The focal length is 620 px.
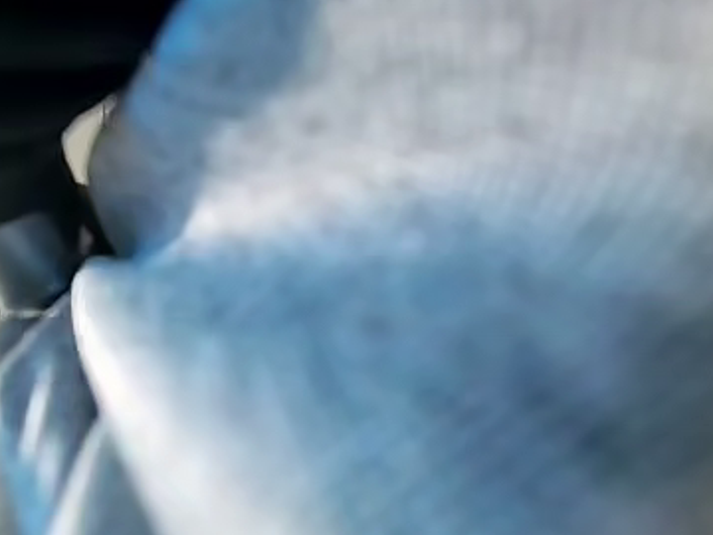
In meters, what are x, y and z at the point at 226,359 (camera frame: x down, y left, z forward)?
(0.011, 0.015, 0.072)

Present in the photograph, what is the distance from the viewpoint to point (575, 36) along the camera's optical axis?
0.251 feet

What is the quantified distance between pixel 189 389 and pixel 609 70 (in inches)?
2.36

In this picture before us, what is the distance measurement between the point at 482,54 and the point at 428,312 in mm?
29

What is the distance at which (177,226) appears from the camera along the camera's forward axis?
0.087 metres

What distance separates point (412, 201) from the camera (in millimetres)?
72

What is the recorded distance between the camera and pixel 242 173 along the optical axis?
0.264 feet

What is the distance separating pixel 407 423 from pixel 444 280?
0.63 inches

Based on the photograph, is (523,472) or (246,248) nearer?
(523,472)

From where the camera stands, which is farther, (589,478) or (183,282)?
(183,282)

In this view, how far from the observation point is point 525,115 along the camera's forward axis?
65 mm

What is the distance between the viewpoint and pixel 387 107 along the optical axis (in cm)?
7.0

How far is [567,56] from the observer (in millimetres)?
75

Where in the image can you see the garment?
[537,240]

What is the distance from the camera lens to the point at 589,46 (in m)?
0.076

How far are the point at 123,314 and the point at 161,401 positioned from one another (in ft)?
0.049

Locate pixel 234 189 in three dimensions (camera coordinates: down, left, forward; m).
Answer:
(-0.010, 0.016, 0.082)
